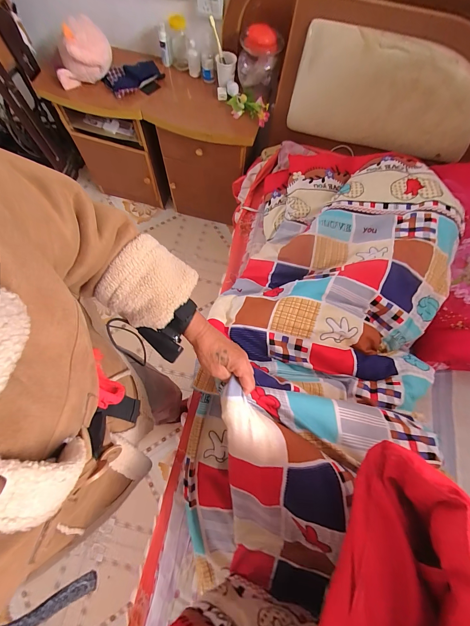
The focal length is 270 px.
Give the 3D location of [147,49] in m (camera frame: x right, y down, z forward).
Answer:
(-0.285, -0.857, 0.881)

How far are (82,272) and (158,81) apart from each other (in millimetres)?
932

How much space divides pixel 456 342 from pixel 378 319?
0.221 meters

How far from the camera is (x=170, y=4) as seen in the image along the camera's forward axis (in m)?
0.740

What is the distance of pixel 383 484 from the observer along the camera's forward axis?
0.327 m

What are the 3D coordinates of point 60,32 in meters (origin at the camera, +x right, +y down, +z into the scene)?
(-0.499, -0.804, 0.771)

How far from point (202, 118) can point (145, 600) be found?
1.436 meters

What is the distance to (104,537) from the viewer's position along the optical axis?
1.022 metres

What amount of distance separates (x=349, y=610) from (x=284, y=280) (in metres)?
0.606

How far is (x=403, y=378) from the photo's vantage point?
0.604 metres

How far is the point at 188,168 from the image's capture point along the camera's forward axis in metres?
1.098

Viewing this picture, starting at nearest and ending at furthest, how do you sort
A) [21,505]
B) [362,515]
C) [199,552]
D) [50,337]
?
1. [21,505]
2. [50,337]
3. [362,515]
4. [199,552]

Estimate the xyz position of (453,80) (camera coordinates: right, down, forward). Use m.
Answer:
(0.628, -0.669, 0.793)

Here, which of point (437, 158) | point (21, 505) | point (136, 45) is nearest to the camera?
point (21, 505)

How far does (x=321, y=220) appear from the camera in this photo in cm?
76.0

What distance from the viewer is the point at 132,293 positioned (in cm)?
35.3

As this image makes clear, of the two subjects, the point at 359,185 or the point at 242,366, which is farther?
the point at 359,185

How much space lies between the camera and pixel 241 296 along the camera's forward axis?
72.1 centimetres

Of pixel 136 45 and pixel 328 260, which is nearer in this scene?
pixel 328 260

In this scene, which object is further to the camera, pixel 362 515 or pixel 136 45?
pixel 136 45

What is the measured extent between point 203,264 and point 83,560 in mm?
1269

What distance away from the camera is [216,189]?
4.009 feet

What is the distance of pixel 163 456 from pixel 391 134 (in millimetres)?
1466
